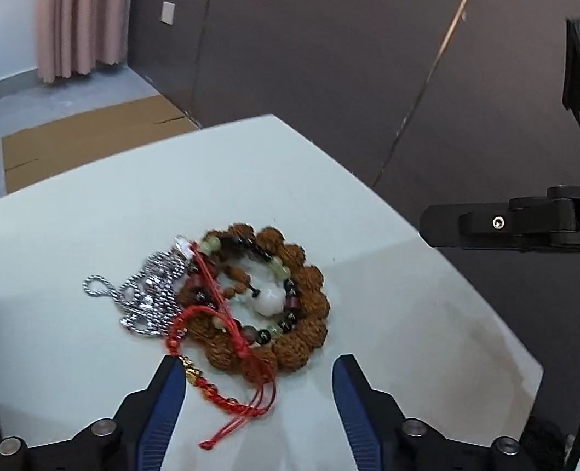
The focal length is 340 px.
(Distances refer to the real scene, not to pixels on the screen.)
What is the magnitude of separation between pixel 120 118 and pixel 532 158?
1236 mm

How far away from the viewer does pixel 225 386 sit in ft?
0.501

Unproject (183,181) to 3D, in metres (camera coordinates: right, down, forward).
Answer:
(-0.080, -0.042, 0.246)

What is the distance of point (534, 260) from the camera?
0.486 m

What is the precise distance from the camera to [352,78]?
2.140 feet

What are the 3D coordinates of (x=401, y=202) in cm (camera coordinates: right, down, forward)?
(23.2, -7.1, 67.3)

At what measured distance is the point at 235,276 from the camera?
0.637 feet

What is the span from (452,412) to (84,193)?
29.3 centimetres

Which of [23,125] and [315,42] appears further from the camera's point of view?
[23,125]

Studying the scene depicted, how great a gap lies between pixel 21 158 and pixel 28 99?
1.724ft

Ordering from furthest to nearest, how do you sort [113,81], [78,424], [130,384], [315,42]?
[113,81], [315,42], [130,384], [78,424]

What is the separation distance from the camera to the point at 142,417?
2.81 inches

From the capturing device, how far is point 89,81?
1258 millimetres

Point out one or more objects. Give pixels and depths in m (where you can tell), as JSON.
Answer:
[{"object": "silver chain", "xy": [139, 294]}, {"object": "red cord bracelet", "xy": [232, 375]}, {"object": "brown seed-bead bracelet", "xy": [303, 298]}, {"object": "white table", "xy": [355, 213], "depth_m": 0.272}]

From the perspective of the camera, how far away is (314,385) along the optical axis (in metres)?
0.166

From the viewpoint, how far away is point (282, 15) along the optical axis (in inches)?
27.85

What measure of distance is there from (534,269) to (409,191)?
0.292m

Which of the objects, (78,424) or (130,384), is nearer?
(78,424)
